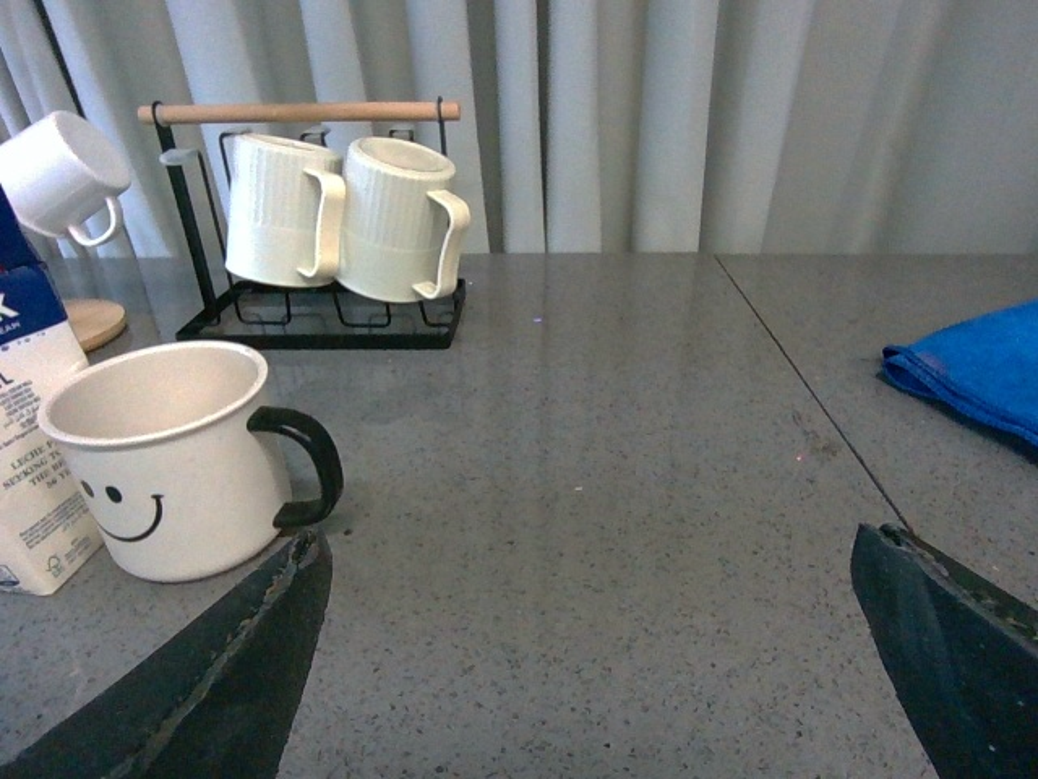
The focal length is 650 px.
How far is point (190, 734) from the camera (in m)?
0.065
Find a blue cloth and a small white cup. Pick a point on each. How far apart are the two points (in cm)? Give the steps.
Blue cloth: pixel (975, 365), depth: about 43.1 cm
Small white cup: pixel (406, 226), depth: about 44.6 cm
Gap in the image plane: about 39.7 cm
Depth gap = 44.6 - 43.1 = 1.5 cm
Distance = sqrt(gap in the image plane^2 + depth gap^2) = sqrt(39.7^2 + 1.5^2) = 39.7 cm
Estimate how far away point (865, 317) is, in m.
0.566
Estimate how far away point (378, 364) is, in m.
0.497
